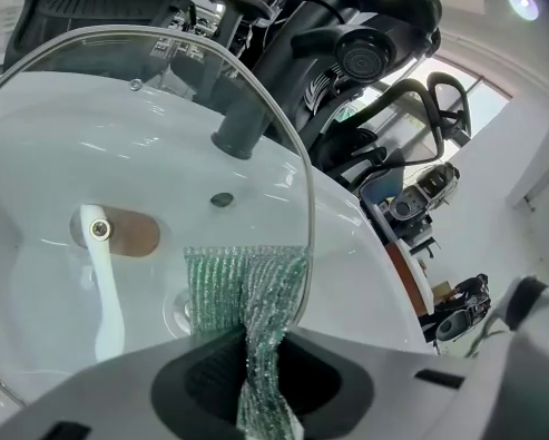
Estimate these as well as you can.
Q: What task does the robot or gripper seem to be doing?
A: It seems to be washing or wiping a lid in a sink with a cloth.
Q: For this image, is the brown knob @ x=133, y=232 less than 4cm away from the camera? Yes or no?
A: No.
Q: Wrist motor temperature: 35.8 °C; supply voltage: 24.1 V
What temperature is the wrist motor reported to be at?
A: The wrist motor is reported to be at 35.8 °C.
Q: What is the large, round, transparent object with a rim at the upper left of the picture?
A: It is a clear glass pot lid.
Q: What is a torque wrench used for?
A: A torque wrench is used to tighten a nut or bolt to a specific torque.
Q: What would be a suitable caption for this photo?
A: A gripper holds a shiny green cloth over a white sink with a clear lid in it.
